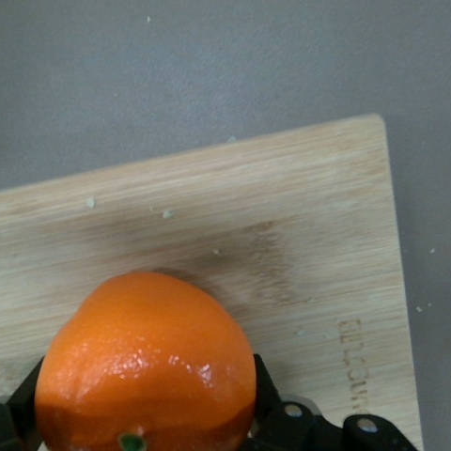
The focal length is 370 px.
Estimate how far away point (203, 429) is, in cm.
10.7
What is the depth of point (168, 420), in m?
0.10
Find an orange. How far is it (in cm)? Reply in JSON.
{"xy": [147, 370], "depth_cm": 10.5}
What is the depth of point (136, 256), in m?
0.15
